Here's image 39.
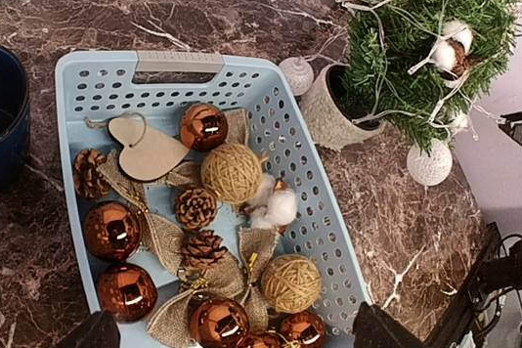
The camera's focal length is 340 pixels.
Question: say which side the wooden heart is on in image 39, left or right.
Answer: Left.

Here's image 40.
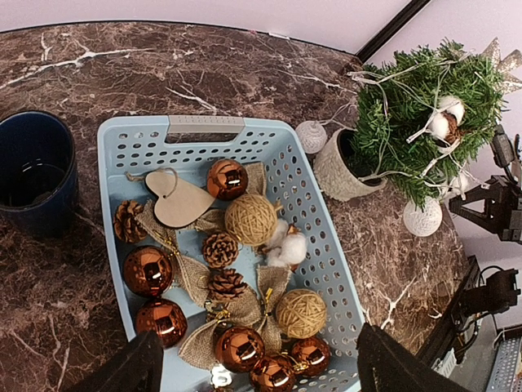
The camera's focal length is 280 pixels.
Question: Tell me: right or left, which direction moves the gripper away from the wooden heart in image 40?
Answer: Right.

